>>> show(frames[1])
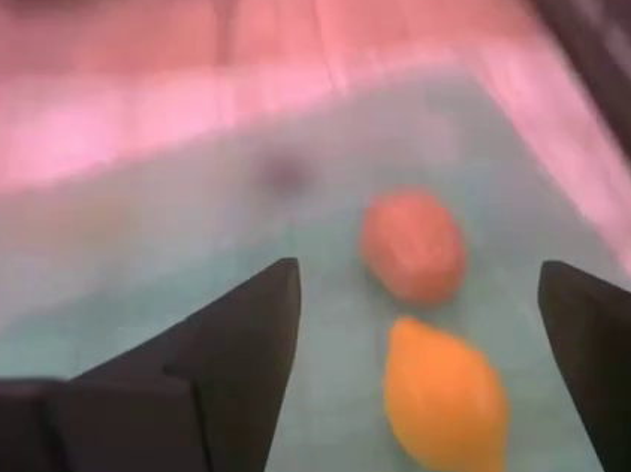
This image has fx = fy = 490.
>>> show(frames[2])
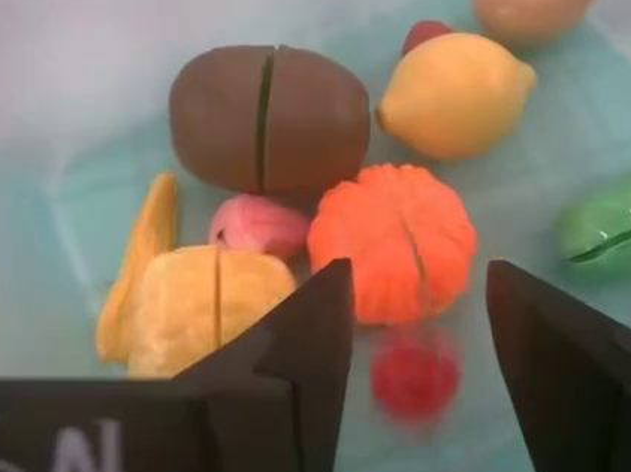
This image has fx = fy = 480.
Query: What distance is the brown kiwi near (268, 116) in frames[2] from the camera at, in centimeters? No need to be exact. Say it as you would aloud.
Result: fourteen centimetres
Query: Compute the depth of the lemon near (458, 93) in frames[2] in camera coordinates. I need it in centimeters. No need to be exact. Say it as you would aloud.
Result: sixteen centimetres
